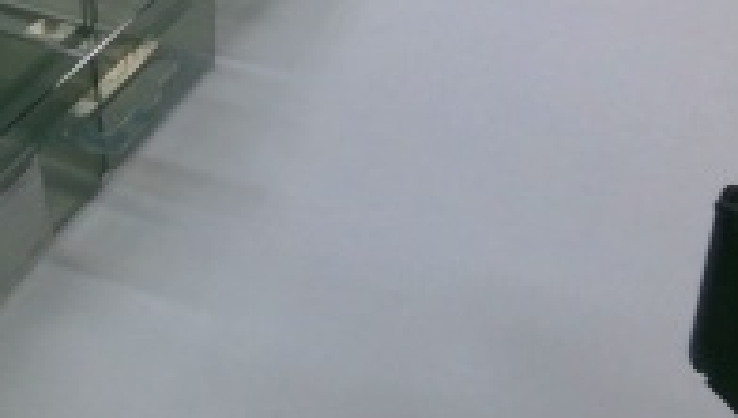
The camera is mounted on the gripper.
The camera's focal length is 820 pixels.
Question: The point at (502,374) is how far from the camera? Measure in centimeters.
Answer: 18

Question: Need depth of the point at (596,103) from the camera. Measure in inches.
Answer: 10

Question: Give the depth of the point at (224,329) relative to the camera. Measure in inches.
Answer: 7

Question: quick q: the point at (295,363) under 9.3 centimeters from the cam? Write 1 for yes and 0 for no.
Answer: 0

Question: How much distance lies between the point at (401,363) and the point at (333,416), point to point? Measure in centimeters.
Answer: 2

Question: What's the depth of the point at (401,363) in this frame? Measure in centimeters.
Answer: 18

